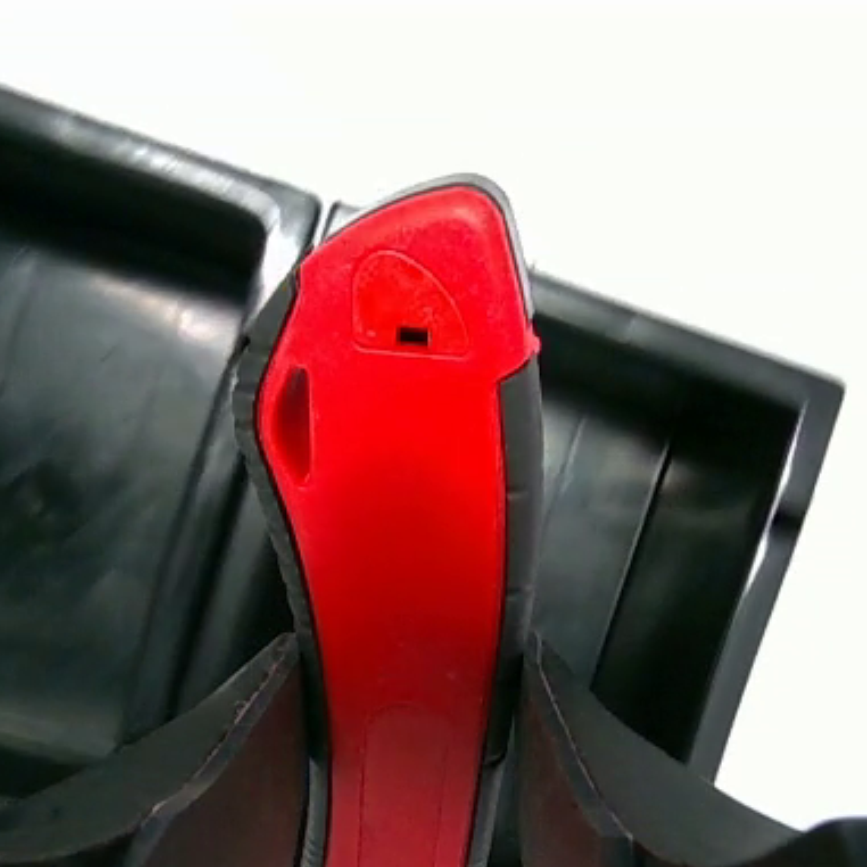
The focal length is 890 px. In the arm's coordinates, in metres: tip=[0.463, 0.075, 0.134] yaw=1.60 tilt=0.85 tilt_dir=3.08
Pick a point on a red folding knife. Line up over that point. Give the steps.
Red folding knife: pixel (387, 397)
Where the gripper would land: (413, 658)
Offset right in the image ≈ -0.006 m
Offset up in the image ≈ 0.038 m
Image right, in the arm's axes = (cos(yaw), sin(yaw)) = (cos(1.60), sin(1.60)) = (-0.029, 1.000)
Image up, in the arm's axes = (-sin(yaw), cos(yaw)) = (-1.000, -0.029)
Move = offset right * image right + offset up * image up = -0.006 * (-0.029, 1.000) + 0.038 * (-1.000, -0.029) = (-0.038, -0.007) m
Target = tip + move = (0.463, 0.075) + (-0.038, -0.007) = (0.425, 0.068) m
Length of the move = sqrt((-0.038)^2 + (-0.007)^2) = 0.039 m
Lined up before the move (within 0.02 m)? 0.039 >= 0.02, so no
